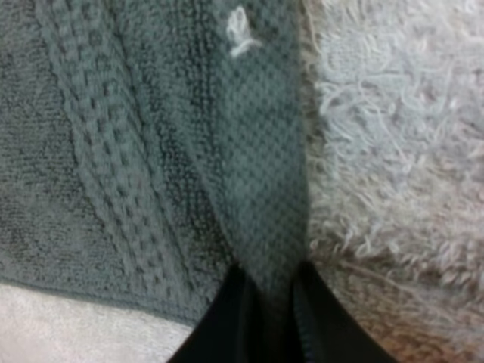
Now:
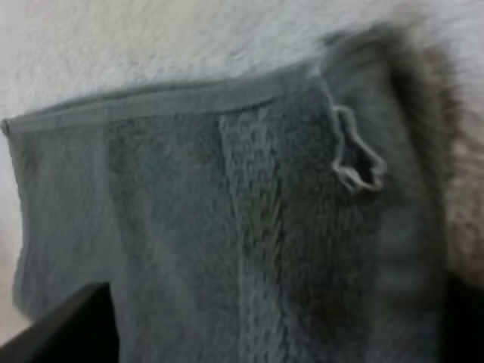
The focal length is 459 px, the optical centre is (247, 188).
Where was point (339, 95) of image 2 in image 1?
out of view
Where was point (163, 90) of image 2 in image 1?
out of view
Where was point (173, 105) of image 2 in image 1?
out of view
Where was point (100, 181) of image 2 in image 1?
out of view
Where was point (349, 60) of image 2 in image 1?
out of view
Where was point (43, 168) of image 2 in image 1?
out of view
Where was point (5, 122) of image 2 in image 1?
out of view
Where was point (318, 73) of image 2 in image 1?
out of view
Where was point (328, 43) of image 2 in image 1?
out of view
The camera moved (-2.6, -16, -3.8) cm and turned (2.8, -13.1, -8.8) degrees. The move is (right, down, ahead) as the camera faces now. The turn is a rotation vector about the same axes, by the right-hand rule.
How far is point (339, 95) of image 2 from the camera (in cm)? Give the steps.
Same point in image 1: out of view, so can't triangulate
Depth ≈ 10.5 cm
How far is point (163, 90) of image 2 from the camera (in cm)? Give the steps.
Same point in image 1: out of view, so can't triangulate
Depth ≈ 16.0 cm
